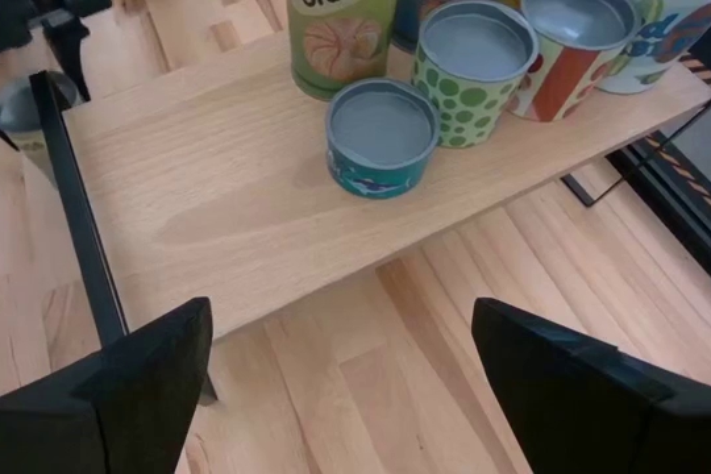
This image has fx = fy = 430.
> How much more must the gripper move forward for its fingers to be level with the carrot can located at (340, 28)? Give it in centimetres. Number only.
16.7
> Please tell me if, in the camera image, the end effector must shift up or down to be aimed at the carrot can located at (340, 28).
up
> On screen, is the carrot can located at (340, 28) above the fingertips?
yes
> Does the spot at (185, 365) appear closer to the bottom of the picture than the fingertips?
yes
